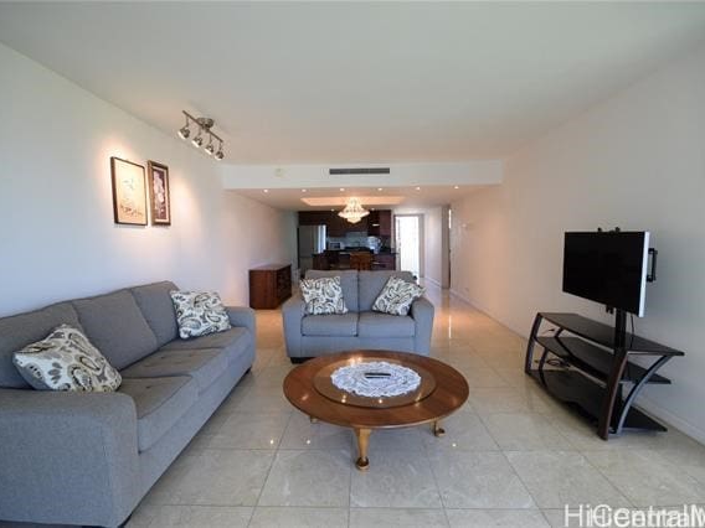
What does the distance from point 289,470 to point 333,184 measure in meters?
4.03

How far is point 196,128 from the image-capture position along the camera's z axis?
3633 millimetres

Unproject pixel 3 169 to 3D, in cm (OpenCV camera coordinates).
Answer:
(-210, -57, 202)

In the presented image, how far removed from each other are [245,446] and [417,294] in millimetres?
2221

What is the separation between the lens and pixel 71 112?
2.50 metres

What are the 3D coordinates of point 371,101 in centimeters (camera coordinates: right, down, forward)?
(16, -137, 284)

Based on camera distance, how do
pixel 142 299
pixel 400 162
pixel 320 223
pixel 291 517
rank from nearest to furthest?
pixel 291 517 → pixel 142 299 → pixel 400 162 → pixel 320 223

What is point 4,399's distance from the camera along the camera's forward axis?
146 centimetres

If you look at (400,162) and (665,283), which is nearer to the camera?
(665,283)

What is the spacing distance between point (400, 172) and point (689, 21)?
3.42 m

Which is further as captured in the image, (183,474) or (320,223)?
(320,223)

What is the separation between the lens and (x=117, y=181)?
2.93 m

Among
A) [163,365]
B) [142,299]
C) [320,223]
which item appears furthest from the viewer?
[320,223]

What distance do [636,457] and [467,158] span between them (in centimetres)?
388

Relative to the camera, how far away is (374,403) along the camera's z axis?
1930mm

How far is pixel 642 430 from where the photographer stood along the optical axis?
7.50ft

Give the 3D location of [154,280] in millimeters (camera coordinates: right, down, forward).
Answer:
(-2022, 170, 3440)

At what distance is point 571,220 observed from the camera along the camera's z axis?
3415mm

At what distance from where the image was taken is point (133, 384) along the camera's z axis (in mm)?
1988

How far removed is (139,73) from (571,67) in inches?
119

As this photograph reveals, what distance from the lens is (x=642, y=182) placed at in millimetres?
2587

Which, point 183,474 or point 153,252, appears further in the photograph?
point 153,252

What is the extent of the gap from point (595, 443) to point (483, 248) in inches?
155
